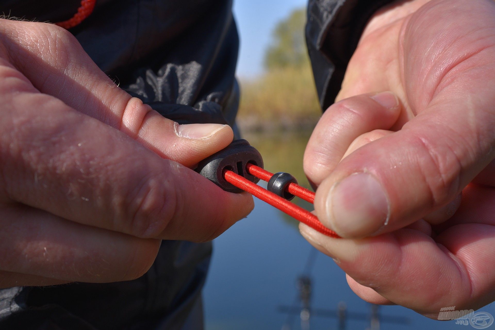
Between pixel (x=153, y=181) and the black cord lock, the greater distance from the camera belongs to the black cord lock.
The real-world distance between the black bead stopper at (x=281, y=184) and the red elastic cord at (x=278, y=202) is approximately 0.9 centimeters.
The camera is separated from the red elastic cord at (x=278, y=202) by 12.5 centimeters.
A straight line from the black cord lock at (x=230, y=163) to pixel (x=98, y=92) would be 3.7 centimeters long.
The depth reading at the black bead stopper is 13.2 centimeters.
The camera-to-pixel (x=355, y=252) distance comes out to 11.8 centimeters.
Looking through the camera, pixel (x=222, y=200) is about 13.0 centimeters away.
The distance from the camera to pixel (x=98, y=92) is 12.5 centimeters.
